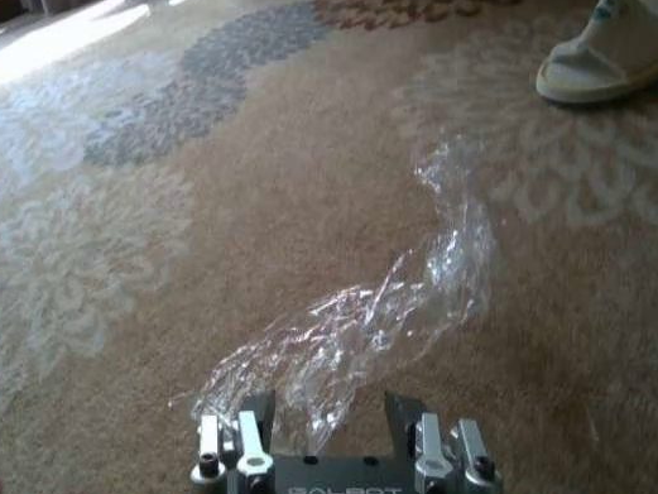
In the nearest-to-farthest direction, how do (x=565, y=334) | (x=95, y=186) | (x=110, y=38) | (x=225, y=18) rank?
(x=565, y=334) → (x=95, y=186) → (x=225, y=18) → (x=110, y=38)

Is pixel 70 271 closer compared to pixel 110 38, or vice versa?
pixel 70 271

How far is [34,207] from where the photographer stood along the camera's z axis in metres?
0.543

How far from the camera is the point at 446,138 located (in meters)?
0.469

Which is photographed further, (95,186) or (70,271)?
(95,186)

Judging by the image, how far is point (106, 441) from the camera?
27.5cm

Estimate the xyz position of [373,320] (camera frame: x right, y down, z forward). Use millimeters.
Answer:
(29, 36, 271)

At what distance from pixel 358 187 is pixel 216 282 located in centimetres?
16.2

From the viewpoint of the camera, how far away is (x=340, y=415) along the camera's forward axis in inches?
9.17

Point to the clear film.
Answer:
(369, 326)

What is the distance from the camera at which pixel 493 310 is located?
294 millimetres

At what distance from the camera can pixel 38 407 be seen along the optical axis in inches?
12.07

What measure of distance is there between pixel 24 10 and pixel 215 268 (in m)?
2.531

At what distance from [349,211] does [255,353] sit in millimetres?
173

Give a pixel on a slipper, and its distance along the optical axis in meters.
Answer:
(622, 42), 0.461 meters

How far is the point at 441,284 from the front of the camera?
28.4cm

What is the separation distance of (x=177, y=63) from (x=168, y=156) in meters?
0.378

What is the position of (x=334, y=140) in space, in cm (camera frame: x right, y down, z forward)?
(0.5, -9.7, 51.2)

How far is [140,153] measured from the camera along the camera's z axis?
1.954 ft
